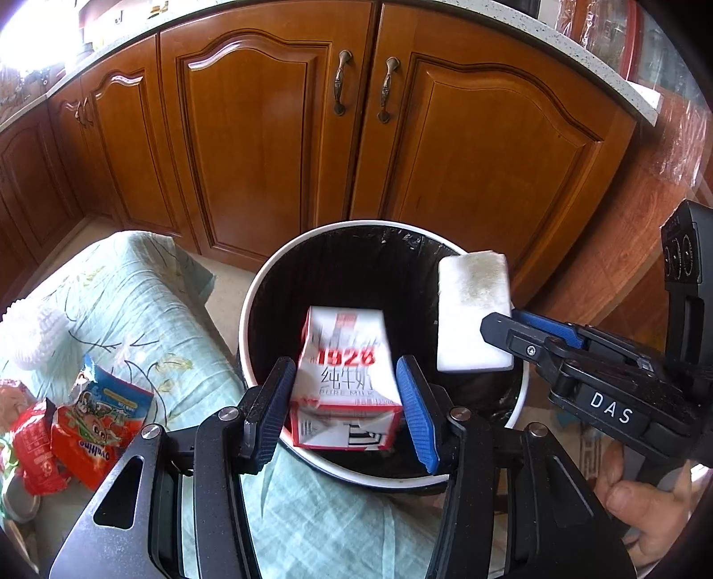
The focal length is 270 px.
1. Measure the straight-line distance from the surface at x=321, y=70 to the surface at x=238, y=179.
approximately 30.2 cm
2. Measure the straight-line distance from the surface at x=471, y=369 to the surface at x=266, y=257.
approximately 64.0 cm
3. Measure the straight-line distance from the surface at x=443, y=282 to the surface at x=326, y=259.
approximately 9.6 cm
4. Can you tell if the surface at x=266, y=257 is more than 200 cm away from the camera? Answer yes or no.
no
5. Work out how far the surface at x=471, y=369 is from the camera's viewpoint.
approximately 14.9 cm
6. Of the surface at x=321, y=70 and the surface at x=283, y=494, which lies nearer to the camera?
the surface at x=283, y=494
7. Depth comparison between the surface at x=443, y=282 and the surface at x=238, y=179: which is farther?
the surface at x=238, y=179
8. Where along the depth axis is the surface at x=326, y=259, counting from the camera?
approximately 22.6 cm
